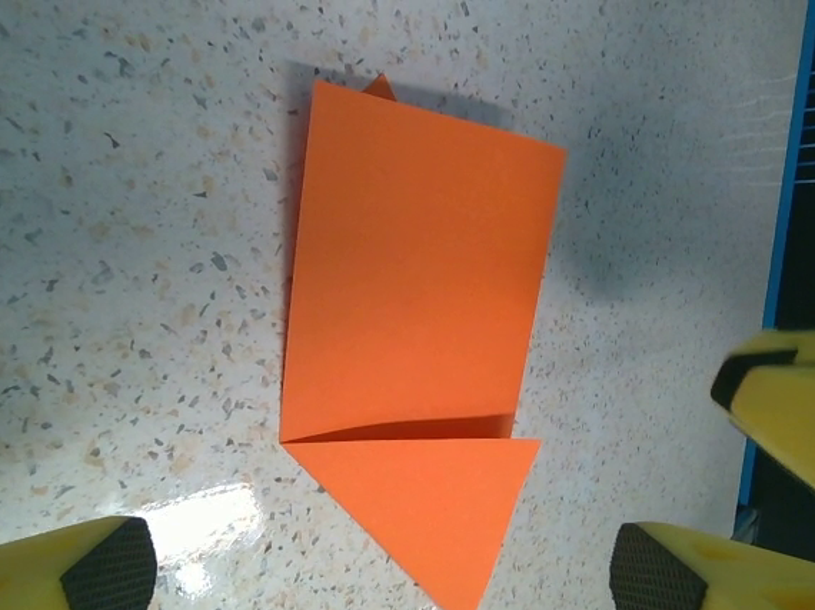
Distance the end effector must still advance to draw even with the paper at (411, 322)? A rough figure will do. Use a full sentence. The approach-axis offset between the TCP and the paper at (411, 322) is 0.09 m.
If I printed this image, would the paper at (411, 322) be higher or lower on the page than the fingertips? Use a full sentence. The paper at (411, 322) is higher in the image.
